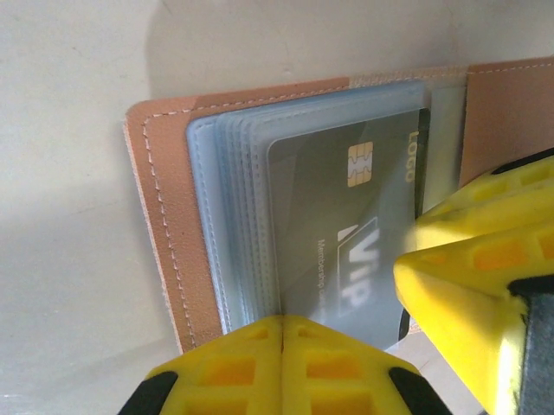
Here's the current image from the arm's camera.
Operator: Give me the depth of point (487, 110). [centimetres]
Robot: ~12 cm
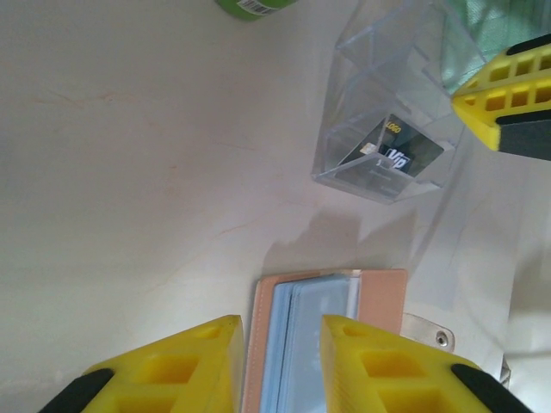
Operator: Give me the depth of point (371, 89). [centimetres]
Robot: ~27 cm
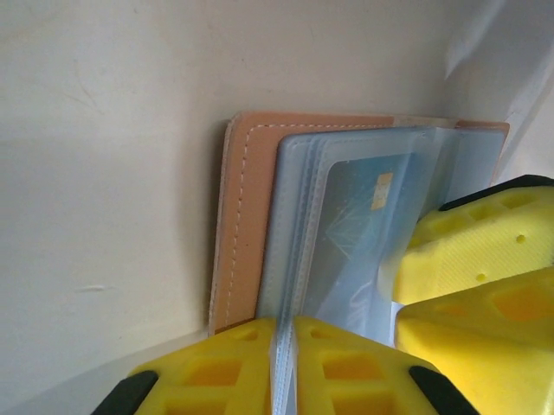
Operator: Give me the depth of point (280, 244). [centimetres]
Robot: ~8 cm
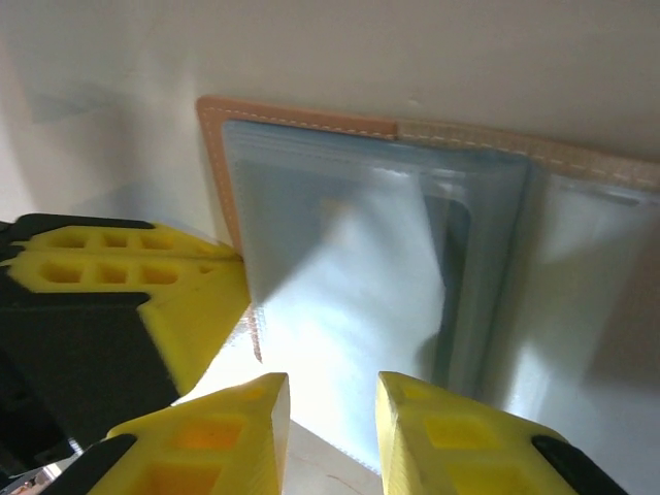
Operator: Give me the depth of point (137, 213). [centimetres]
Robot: ~17 cm
